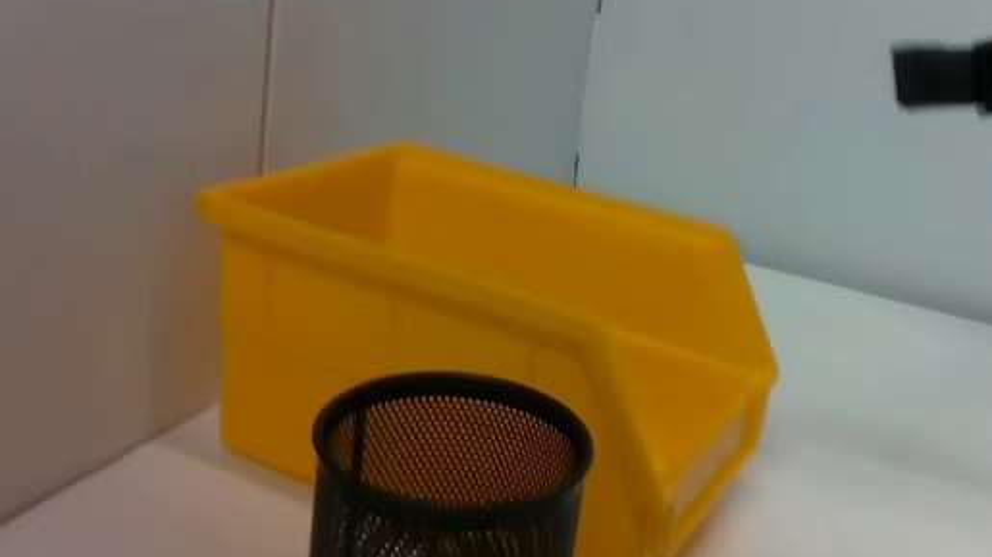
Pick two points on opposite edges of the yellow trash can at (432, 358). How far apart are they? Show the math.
Actual size ≈ 23.9 cm
Endpoints: (220, 301), (756, 445)
Apparent size = √((756 - 220)² + (445 - 301)²) = 555 px
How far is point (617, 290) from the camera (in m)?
0.550
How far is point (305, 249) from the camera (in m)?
0.458
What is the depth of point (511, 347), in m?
0.431
